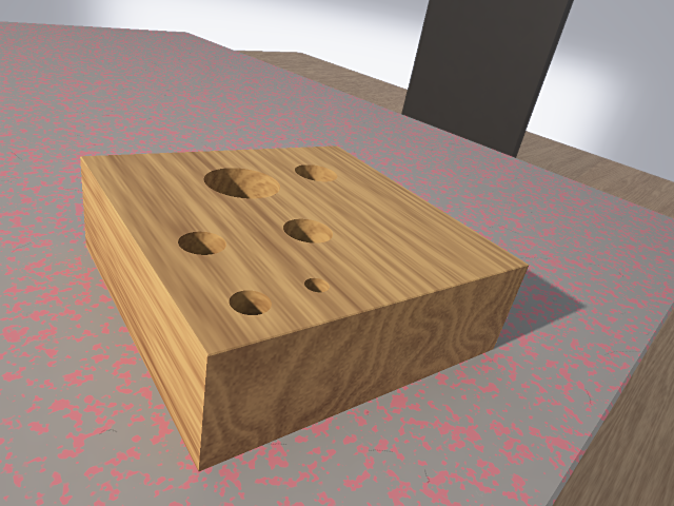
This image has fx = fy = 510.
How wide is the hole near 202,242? about 21 millimeters
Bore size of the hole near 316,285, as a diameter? about 11 millimeters
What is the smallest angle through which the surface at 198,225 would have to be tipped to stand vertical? about 90 degrees
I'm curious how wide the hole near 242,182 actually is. about 45 millimeters
